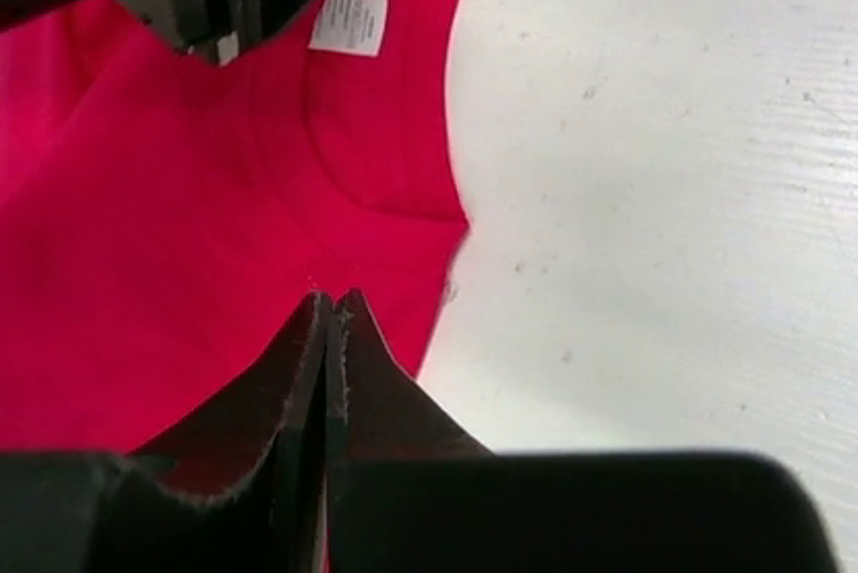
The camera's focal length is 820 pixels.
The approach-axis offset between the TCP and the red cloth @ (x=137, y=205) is 12.5 cm.
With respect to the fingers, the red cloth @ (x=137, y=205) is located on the left.
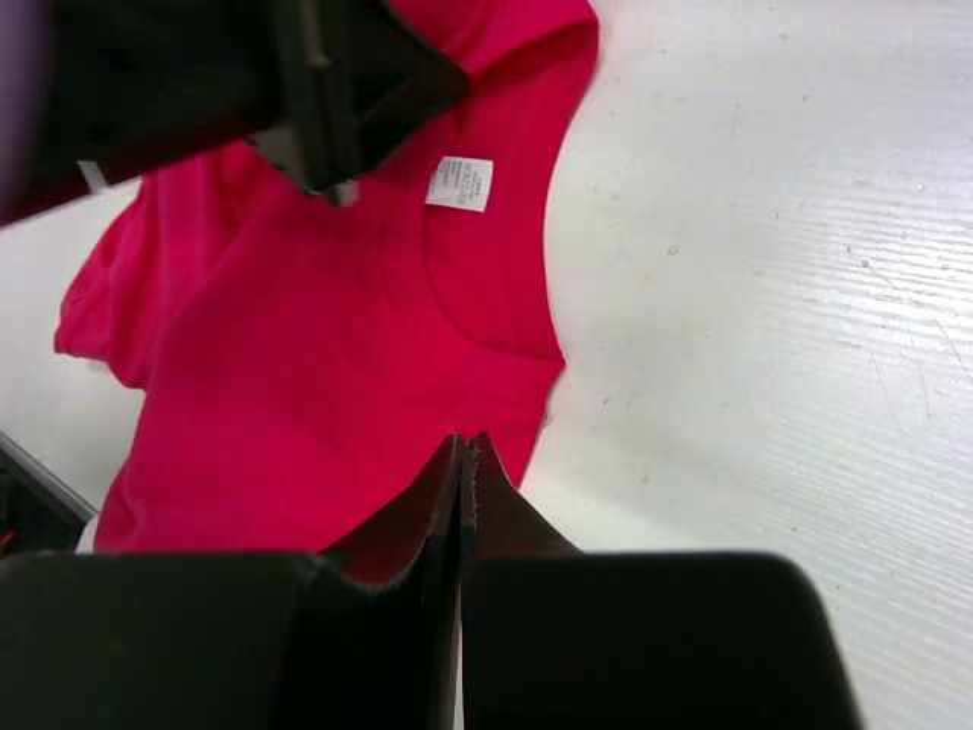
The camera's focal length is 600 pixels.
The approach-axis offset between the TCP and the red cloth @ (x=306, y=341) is 11.0 cm.
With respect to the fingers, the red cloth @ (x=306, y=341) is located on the left.
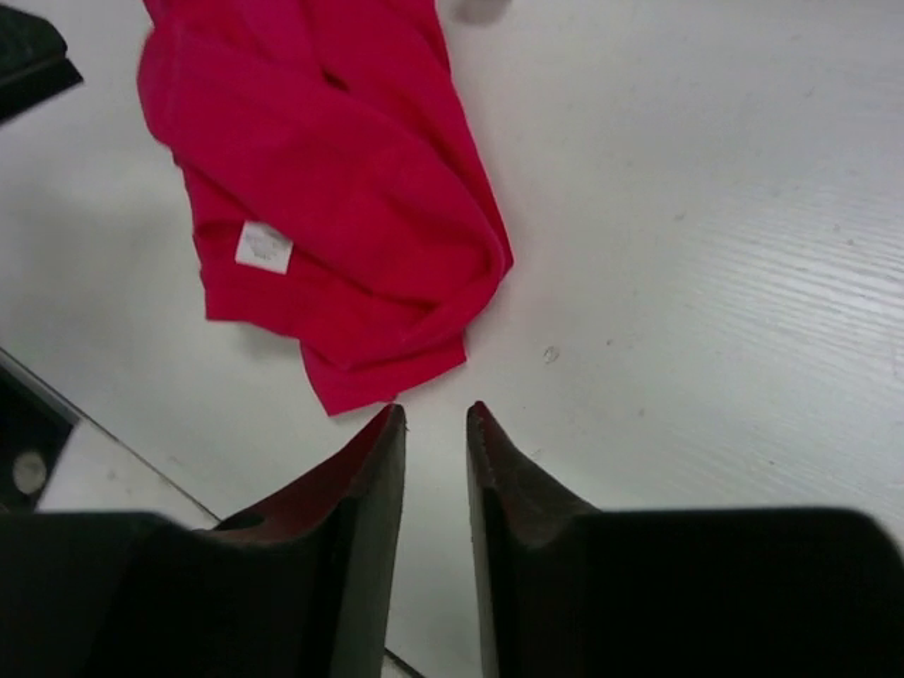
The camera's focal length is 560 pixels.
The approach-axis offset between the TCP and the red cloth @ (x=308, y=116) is 15.0 cm.
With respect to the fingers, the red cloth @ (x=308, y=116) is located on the left.
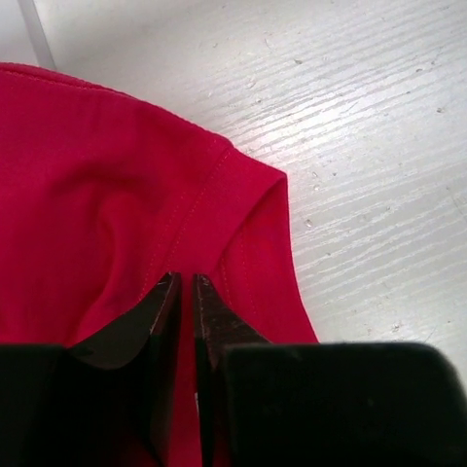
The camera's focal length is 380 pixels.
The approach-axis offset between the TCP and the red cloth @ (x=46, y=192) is 1.3 cm.
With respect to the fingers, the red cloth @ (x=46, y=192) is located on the left.
